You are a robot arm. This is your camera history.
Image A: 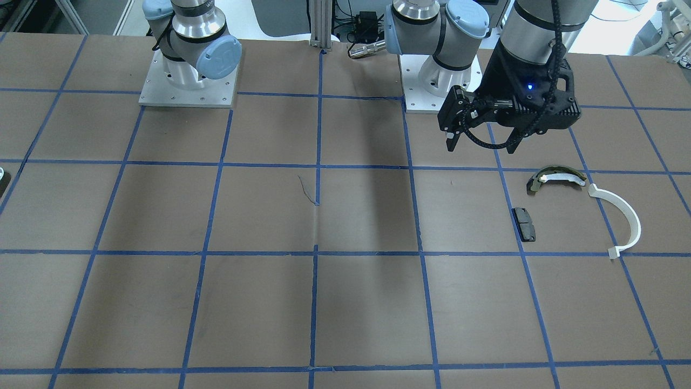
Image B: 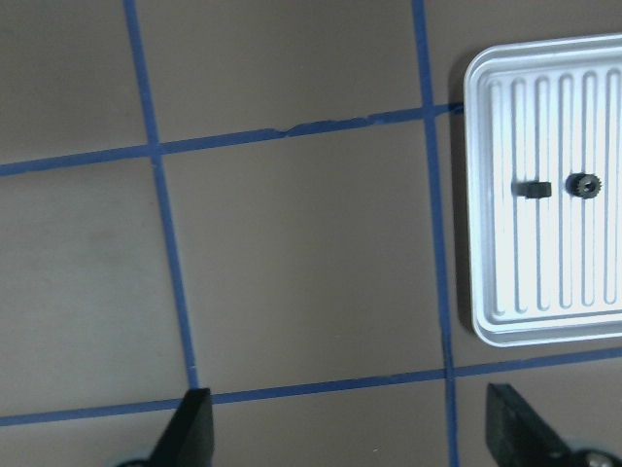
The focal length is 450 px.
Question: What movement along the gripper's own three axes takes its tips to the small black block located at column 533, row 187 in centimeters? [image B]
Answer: right by 17.5, up by 7.2 and forward by 23.4

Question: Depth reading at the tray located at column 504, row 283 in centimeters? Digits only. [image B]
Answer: 41.0

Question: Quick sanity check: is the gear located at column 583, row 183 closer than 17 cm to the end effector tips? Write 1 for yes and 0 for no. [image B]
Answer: 0

